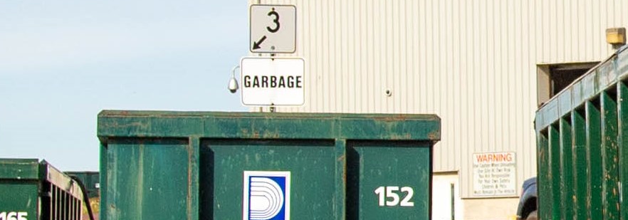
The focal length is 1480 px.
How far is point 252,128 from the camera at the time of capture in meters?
8.07

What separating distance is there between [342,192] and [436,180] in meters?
21.0

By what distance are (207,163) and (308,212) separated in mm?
610

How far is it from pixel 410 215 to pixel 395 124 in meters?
0.51

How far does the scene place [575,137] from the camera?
7.25m

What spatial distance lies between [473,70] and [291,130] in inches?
824

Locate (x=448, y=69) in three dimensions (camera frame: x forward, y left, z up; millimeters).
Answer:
(28881, -2638, 795)

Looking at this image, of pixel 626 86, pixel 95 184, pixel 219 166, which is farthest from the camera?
pixel 95 184

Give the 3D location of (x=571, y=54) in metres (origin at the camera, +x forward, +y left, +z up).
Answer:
(27.66, -4.84, 1.05)

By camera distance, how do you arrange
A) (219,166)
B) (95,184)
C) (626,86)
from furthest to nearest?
(95,184)
(219,166)
(626,86)

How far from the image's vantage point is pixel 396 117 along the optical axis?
8.12m

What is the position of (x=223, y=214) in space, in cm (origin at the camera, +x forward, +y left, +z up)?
(804, 49, -57)

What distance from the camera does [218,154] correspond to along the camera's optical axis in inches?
318

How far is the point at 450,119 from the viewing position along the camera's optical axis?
28943 mm

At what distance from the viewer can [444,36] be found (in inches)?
1138

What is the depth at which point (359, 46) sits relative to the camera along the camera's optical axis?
29.6m

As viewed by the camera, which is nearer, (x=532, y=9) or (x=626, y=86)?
(x=626, y=86)

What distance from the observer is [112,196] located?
8.03 metres

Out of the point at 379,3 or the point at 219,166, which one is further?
the point at 379,3

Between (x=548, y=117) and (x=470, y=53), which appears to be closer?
(x=548, y=117)

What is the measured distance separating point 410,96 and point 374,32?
1468 millimetres

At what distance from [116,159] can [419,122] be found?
65.3 inches

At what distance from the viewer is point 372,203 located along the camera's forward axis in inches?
320
